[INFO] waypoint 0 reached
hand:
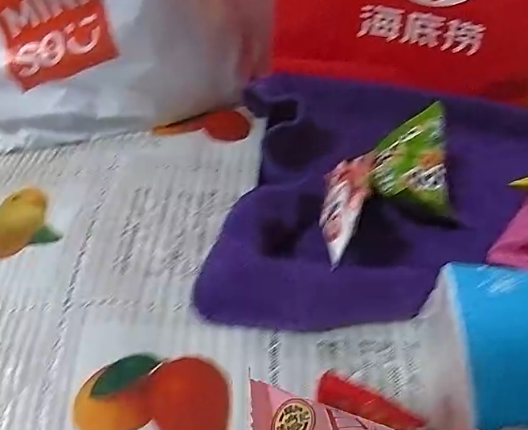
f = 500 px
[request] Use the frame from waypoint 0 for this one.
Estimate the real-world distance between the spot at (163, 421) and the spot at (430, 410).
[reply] Approximately 13.1 centimeters.
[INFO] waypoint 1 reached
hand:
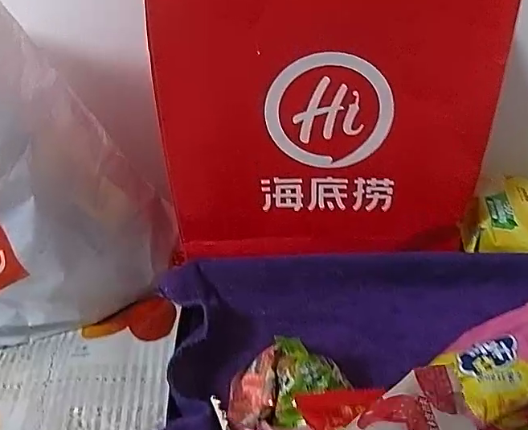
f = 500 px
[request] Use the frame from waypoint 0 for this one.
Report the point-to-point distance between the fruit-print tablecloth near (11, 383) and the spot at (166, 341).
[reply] Just about 9.3 centimeters.
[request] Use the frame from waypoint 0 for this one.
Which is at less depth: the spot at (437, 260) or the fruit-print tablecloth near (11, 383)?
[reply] The nearer one is the fruit-print tablecloth near (11, 383).
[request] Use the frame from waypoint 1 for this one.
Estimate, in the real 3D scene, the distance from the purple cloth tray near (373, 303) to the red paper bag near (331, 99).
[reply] 16.2 centimeters
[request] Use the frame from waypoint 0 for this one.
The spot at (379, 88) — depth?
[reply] Maybe 38.5 centimeters.
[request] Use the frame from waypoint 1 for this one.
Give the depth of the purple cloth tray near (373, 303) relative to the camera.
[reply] 37.6 centimeters, roughly.
